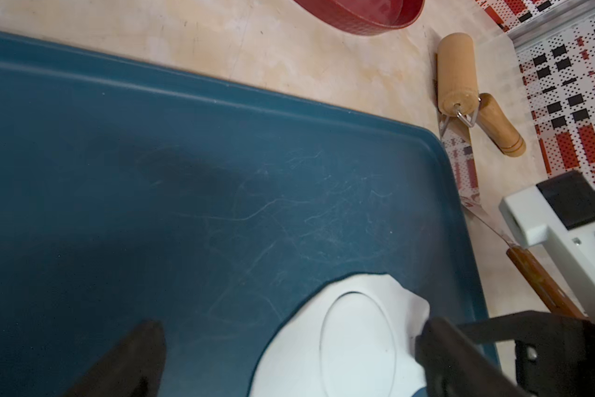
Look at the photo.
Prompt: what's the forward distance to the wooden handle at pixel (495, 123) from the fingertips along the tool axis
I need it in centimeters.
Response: approx. 30.6 centimeters

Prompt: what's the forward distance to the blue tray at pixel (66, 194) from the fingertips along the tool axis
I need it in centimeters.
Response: approx. 4.6 centimeters

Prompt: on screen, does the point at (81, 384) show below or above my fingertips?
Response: below

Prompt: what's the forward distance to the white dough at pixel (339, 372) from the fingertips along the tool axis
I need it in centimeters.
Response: approx. 4.5 centimeters

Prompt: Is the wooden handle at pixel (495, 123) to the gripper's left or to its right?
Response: right

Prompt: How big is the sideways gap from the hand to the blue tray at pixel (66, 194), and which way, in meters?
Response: 0.090 meters left

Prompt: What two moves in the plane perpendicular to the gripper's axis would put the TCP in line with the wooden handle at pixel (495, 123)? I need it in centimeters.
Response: 25.7 centimeters right; 5.3 centimeters down

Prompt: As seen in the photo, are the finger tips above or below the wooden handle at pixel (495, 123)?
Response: below

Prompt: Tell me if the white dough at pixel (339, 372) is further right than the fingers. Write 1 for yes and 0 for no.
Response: 1

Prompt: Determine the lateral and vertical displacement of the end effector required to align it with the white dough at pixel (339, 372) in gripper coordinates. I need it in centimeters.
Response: 2.8 centimeters right; 9.2 centimeters down

